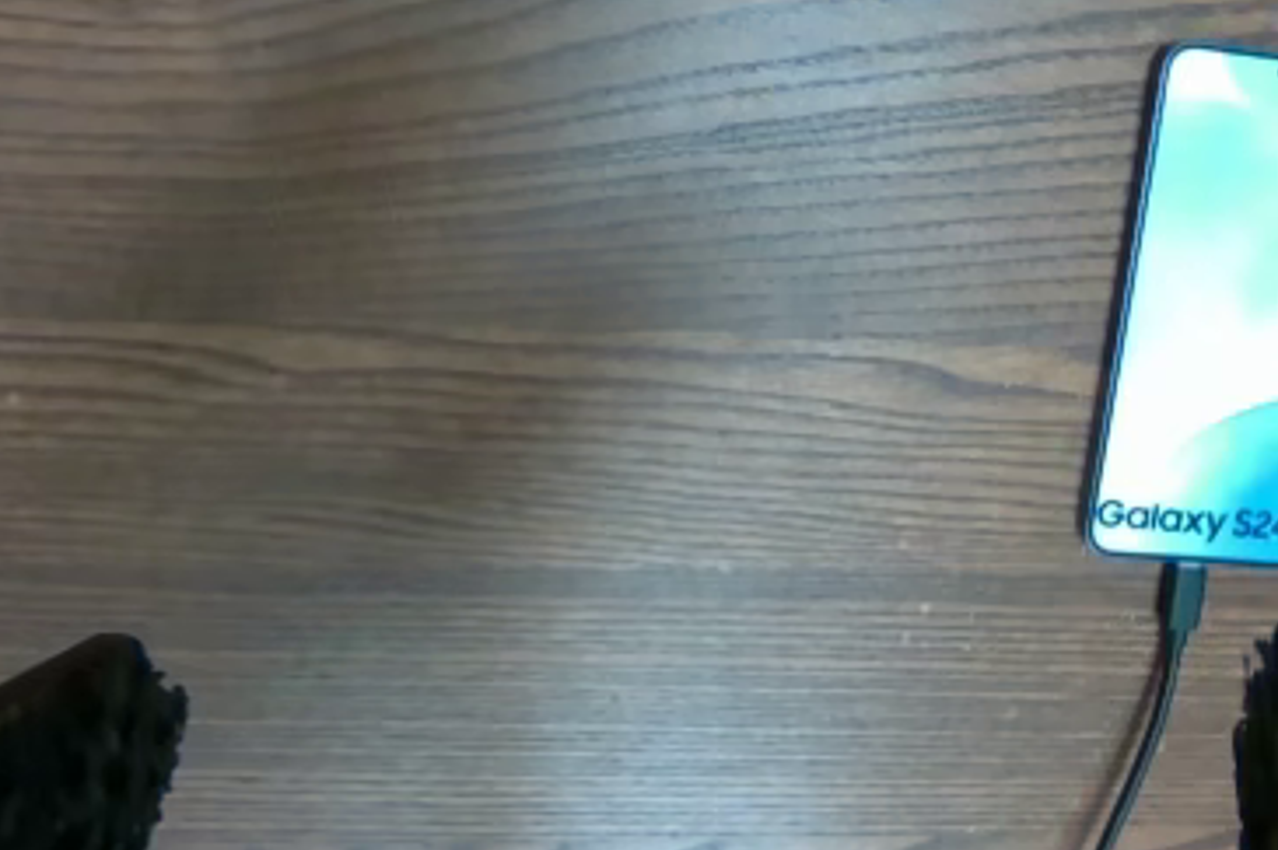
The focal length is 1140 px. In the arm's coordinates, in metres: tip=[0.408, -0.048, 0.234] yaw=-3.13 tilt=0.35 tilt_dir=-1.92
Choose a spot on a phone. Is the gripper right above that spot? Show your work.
Phone: at (1272, 124)
Where the gripper would land: (609, 310)
Error right in the picture ≈ 0.196 m
Error up in the picture ≈ 0.057 m
Picture right, in the arm's axes = (cos(yaw), sin(yaw)) = (cos(-3.13), sin(-3.13)) = (-1.000, -0.012)
Picture up, in the arm's axes = (-sin(yaw), cos(yaw)) = (0.012, -1.000)
Move = error right × picture right + error up × picture up = 0.196 × (-1.000, -0.012) + 0.057 × (0.012, -1.000) = (-0.195, -0.059) m
Target = tip + move = (0.408, -0.048) + (-0.195, -0.059) = (0.213, -0.107) m
Distance to move = √((-0.195)² + (-0.059)²) = 0.204 m
Lined up (within 0.02 m)? 0.204 ≥ 0.02, so no
